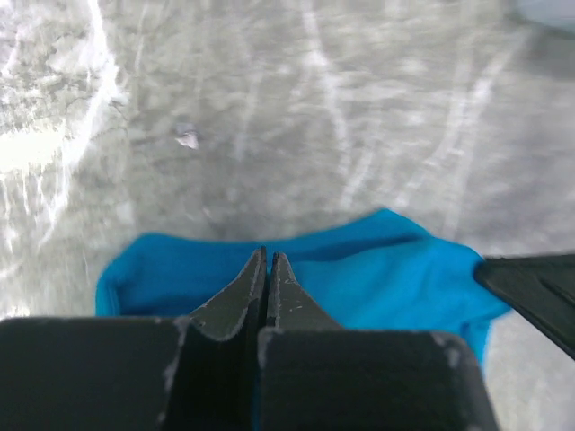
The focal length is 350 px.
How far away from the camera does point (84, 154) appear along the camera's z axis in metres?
0.16

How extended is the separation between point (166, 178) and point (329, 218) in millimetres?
101

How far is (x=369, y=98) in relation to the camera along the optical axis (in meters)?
0.22

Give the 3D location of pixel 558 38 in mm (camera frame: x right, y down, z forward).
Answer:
(242, -160, 310)

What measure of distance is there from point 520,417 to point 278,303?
0.43m

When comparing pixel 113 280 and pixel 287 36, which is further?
pixel 287 36

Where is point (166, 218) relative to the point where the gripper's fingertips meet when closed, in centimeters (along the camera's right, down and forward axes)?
(-5.4, -1.7, 2.7)

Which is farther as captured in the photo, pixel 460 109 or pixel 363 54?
pixel 460 109

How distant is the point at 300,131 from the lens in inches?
8.02

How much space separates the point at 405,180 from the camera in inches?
9.74

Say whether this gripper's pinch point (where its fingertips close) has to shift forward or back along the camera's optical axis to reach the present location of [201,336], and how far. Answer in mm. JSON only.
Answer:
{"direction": "back", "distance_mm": 109}

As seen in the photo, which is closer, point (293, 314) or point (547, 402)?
point (293, 314)

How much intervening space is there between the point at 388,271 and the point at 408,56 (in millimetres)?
144

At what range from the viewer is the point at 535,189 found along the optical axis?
1.076ft

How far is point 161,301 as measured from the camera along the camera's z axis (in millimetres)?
174

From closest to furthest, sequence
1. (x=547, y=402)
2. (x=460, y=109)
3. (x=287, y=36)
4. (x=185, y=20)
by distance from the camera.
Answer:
1. (x=185, y=20)
2. (x=287, y=36)
3. (x=460, y=109)
4. (x=547, y=402)

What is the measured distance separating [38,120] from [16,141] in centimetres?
1.2

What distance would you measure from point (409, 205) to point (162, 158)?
17.1 centimetres

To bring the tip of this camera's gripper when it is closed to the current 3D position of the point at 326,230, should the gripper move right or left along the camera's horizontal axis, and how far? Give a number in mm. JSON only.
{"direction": "right", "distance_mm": 31}

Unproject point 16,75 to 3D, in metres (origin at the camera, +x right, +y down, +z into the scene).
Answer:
(-0.109, -0.057, 0.141)

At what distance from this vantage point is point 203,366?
4.5cm

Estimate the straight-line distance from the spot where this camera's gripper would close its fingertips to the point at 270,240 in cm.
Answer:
5.6

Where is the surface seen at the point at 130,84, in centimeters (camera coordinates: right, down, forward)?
(-7.1, -6.1, 16.0)

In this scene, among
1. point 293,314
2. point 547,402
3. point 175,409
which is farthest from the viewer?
point 547,402

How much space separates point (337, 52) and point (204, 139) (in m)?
0.10

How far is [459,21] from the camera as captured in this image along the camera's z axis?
0.823 ft

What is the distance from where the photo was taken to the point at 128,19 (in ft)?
0.51
